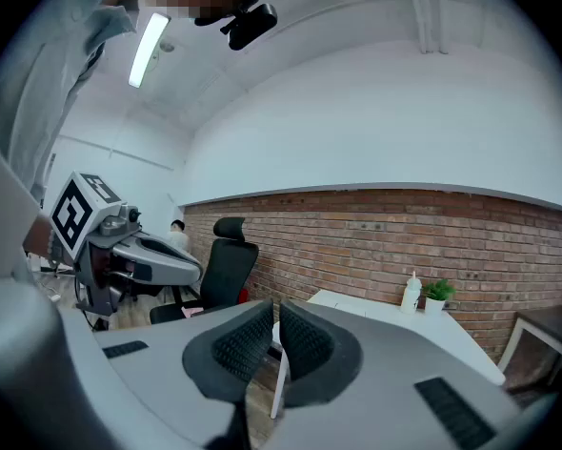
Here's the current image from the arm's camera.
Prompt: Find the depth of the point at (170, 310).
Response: 77.6 cm

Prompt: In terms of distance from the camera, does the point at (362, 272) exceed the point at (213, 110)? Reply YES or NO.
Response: NO

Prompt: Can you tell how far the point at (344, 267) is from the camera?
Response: 87.9 cm

